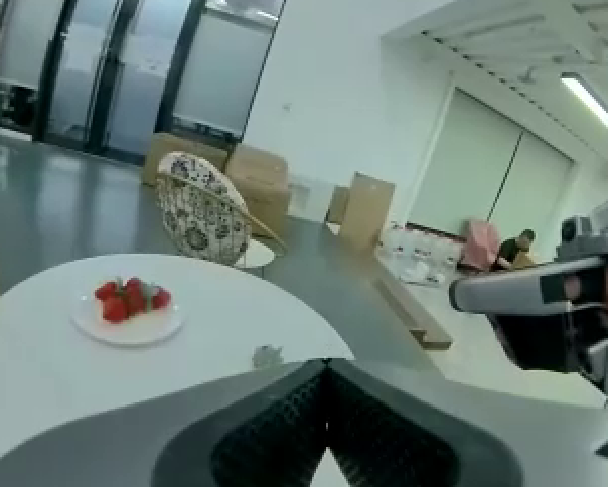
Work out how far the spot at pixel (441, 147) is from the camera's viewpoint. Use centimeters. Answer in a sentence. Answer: From the lens, the spot at pixel (441, 147) is about 396.7 centimeters away.
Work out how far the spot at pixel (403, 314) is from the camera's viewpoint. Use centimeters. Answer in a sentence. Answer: From the lens, the spot at pixel (403, 314) is about 238.7 centimeters away.
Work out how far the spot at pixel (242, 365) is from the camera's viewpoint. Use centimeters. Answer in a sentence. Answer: From the lens, the spot at pixel (242, 365) is about 37.2 centimeters away.
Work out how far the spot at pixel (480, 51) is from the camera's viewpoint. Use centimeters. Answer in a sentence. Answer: From the lens, the spot at pixel (480, 51) is about 294.8 centimeters away.
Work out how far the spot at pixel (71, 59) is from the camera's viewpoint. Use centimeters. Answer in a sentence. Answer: From the lens, the spot at pixel (71, 59) is about 277.5 centimeters away.
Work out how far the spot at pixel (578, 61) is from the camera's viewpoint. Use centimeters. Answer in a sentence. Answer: From the lens, the spot at pixel (578, 61) is about 195.7 centimeters away.
